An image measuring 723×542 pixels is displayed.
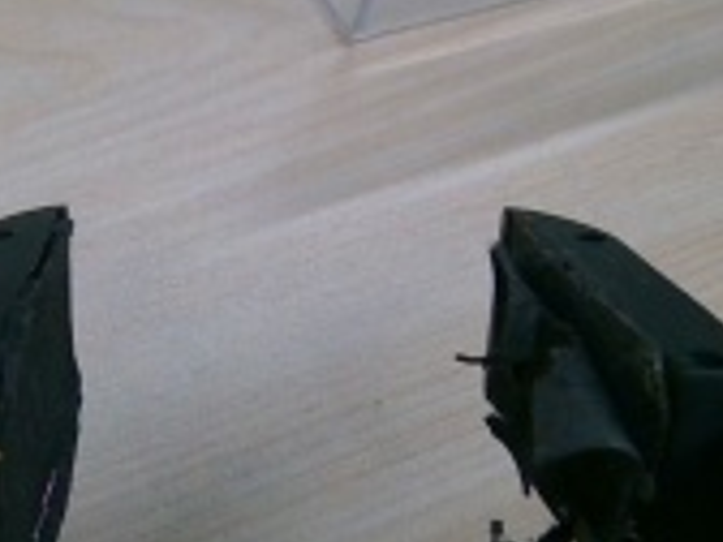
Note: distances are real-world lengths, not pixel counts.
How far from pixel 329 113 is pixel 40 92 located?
0.056 metres

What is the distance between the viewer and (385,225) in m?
0.174

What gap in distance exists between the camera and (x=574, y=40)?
0.213 meters

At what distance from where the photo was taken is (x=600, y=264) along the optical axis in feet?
0.310

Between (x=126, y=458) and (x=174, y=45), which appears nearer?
(x=126, y=458)

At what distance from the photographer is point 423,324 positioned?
0.166 metres

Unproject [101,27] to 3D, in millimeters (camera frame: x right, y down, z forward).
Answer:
(-52, -49, 180)

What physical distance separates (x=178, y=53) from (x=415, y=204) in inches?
2.19

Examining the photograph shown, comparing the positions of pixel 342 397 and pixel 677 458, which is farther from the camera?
pixel 342 397

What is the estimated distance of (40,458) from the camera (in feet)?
0.273

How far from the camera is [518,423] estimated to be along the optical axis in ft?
0.328

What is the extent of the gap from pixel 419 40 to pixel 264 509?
0.107 meters

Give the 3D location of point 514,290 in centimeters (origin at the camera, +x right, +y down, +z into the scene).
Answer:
(1.6, 0.2, 10.4)

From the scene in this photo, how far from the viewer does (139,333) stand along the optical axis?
15.0 centimetres

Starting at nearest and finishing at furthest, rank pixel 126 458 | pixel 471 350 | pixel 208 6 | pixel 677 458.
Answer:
pixel 677 458, pixel 126 458, pixel 471 350, pixel 208 6

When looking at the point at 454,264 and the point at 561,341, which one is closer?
the point at 561,341

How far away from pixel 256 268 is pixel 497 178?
53 mm

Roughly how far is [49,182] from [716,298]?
0.124m

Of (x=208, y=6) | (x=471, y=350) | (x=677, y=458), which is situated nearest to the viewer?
(x=677, y=458)

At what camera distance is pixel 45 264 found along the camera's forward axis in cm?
8.6

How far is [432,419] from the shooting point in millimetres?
157

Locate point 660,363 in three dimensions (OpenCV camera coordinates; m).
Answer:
(0.023, 0.007, 0.079)

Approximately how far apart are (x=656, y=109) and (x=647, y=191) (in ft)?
0.075
